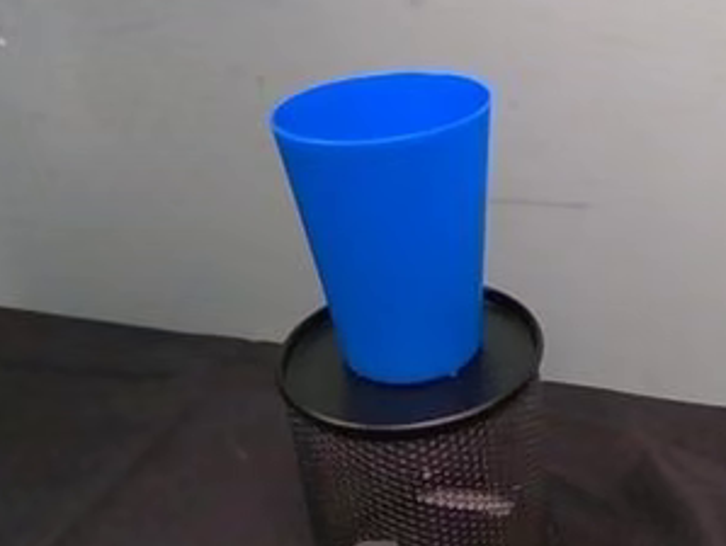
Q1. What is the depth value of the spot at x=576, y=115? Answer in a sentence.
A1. The estimated depth of the spot at x=576, y=115 from the camera is 68.0 centimetres.

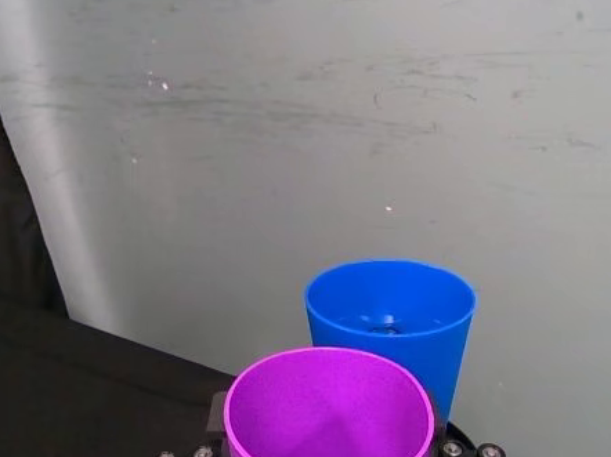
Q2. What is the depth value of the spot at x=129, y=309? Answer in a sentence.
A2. The estimated depth of the spot at x=129, y=309 from the camera is 98.8 centimetres.

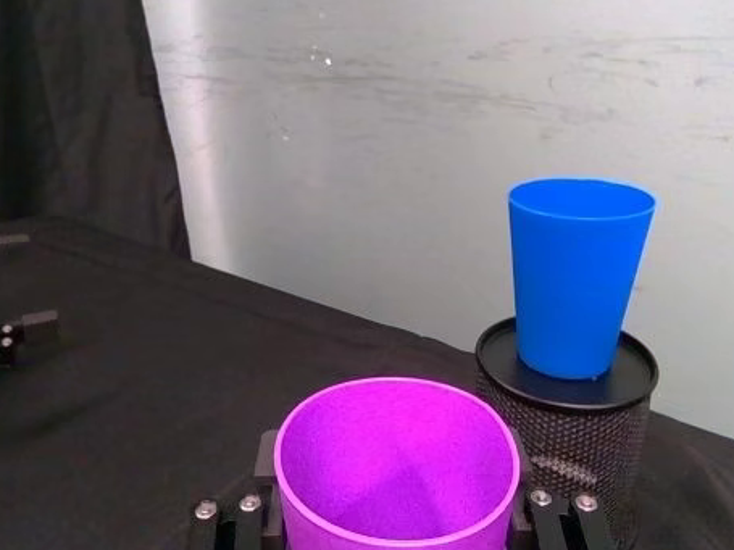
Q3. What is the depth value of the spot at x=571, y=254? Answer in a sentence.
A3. The estimated depth of the spot at x=571, y=254 from the camera is 26.7 centimetres.

